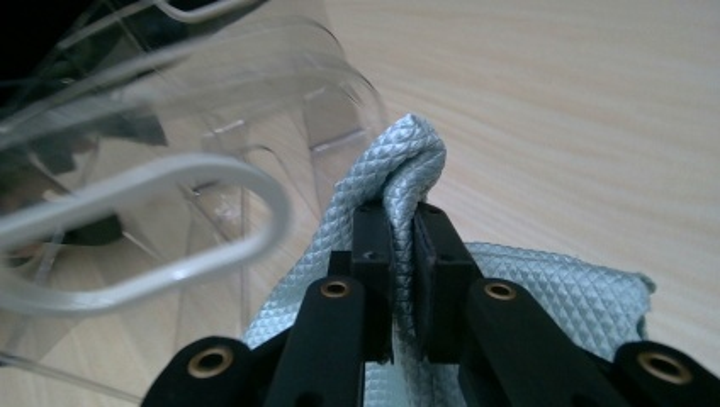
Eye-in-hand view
does the spot at (x=673, y=323) sit further than 8 centimeters away from the lens
(Y/N) Y
How far is the spot at (x=411, y=224) from the spot at (x=393, y=382) in cm? A rough figure will do. 4 centimeters
The spot at (x=607, y=116) and the spot at (x=673, y=323): distance in cm? A rough figure will do. 14 centimeters
Which one's further back, the spot at (x=588, y=121) or the spot at (x=415, y=21)? the spot at (x=415, y=21)
Say which is nearer to the lens: the spot at (x=607, y=116) or the spot at (x=411, y=224). the spot at (x=411, y=224)
